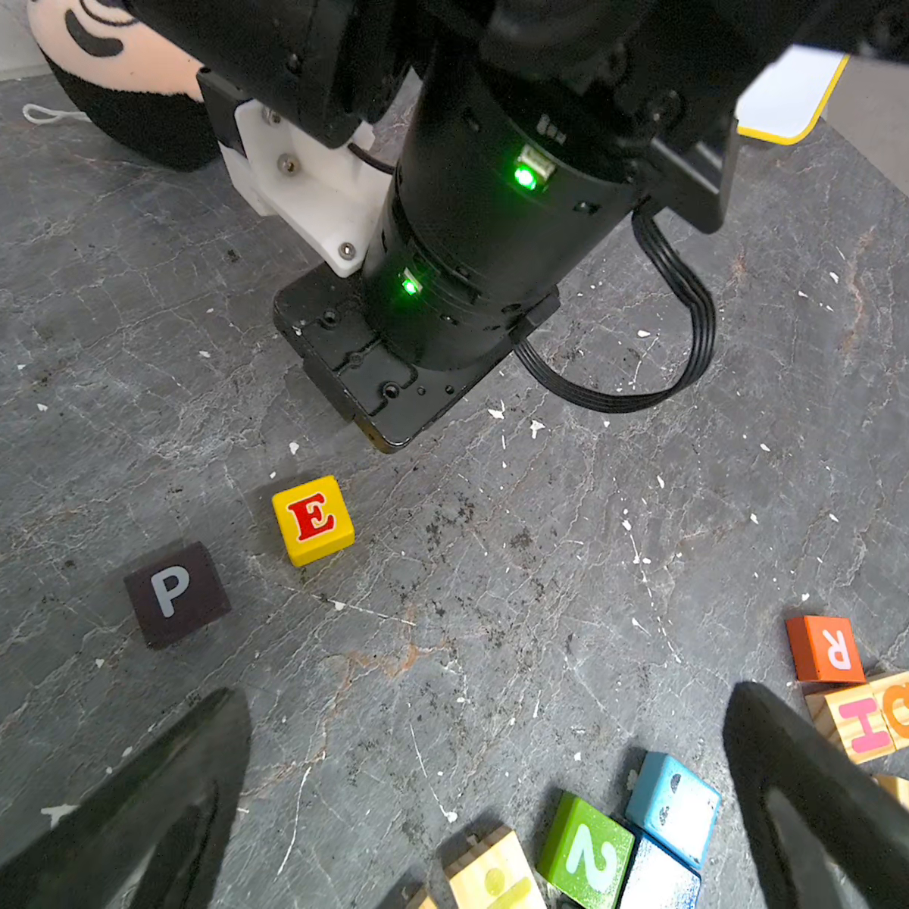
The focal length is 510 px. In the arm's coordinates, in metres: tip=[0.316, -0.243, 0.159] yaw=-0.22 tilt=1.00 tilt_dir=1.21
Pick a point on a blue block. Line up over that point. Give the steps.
Blue block: pixel (674, 806)
Where the gripper would land: (418, 731)
Offset right in the image ~ 0.108 m
Offset up in the image ~ -0.025 m
Image right, in the arm's axes = (cos(yaw), sin(yaw)) = (cos(-0.22), sin(-0.22)) = (0.976, -0.218)
Image up, in the arm's axes = (-sin(yaw), cos(yaw)) = (0.218, 0.976)
Move = offset right * image right + offset up * image up = 0.108 * (0.976, -0.218) + (-0.025) * (0.218, 0.976) = (0.100, -0.048) m
Goal = tip + move = (0.316, -0.243) + (0.100, -0.048) = (0.416, -0.291) m
Distance to move = sqrt(0.100**2 + (-0.048)**2) = 0.111 m
Lined up already (within 0.02 m)? 0.111 >= 0.02, so no
